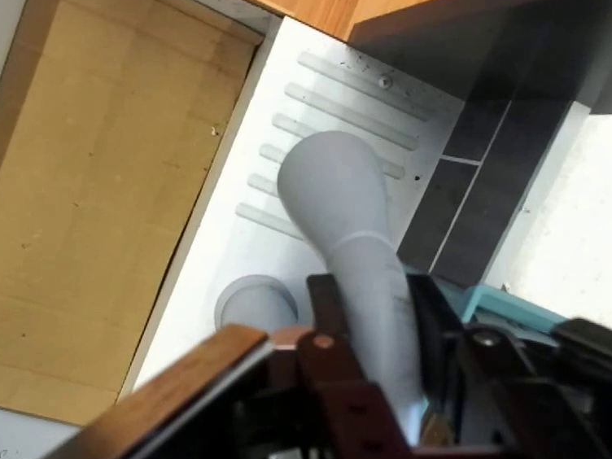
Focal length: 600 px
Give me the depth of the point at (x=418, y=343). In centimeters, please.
13.0 cm
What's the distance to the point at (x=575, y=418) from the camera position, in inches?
3.7 in
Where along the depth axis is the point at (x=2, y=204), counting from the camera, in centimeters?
40.9 cm
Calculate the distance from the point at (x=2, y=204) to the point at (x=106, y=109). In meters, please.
0.099 m
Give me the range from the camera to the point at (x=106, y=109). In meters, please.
0.412 m
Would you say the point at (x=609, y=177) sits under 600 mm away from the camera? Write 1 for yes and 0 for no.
0
